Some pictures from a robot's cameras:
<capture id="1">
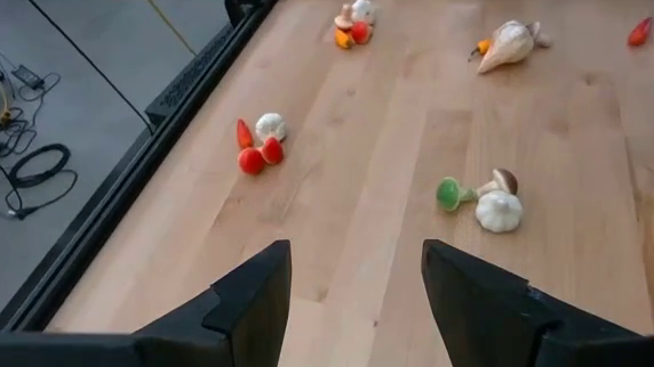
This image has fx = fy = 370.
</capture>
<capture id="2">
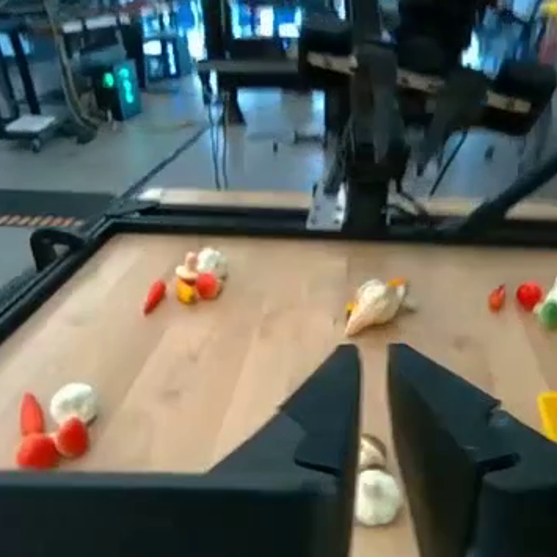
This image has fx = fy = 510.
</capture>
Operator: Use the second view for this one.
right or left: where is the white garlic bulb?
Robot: Right
